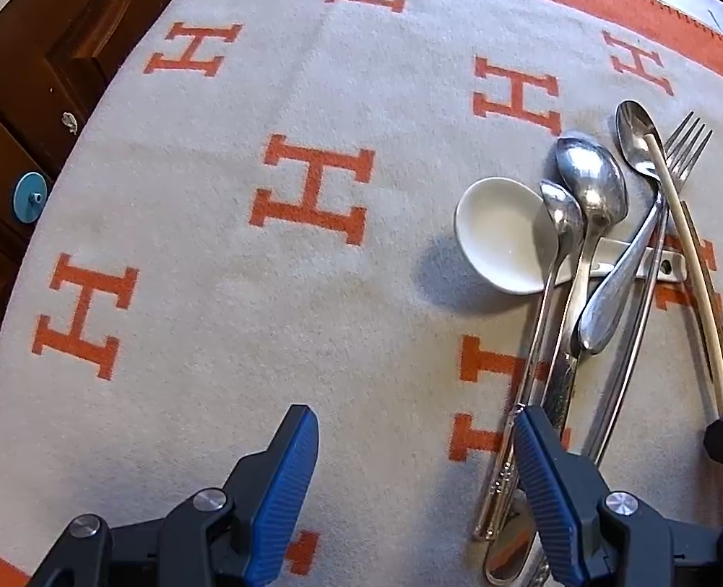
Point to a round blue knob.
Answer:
(31, 191)

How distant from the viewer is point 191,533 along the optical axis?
0.07m

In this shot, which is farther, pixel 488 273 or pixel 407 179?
pixel 407 179

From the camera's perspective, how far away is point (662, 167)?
0.574 ft

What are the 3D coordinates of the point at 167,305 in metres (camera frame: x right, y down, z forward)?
(-0.074, 0.004, 0.159)

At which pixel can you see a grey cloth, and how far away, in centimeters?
(240, 277), 16.3 centimeters

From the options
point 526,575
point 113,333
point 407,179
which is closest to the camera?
point 526,575

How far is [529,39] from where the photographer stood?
0.21m

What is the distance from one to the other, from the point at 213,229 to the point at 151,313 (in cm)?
4.1

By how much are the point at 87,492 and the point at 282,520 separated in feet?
0.35

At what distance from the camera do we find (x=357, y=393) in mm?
150

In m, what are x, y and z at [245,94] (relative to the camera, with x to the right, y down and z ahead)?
(-0.057, -0.094, 0.193)

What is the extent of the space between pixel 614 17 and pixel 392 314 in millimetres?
270

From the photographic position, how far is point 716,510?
0.13 metres

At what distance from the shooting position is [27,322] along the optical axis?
154 mm

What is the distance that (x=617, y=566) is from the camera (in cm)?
5.7

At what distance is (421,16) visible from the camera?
0.707 ft

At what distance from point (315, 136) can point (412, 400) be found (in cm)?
11.7

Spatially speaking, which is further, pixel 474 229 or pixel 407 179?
pixel 407 179
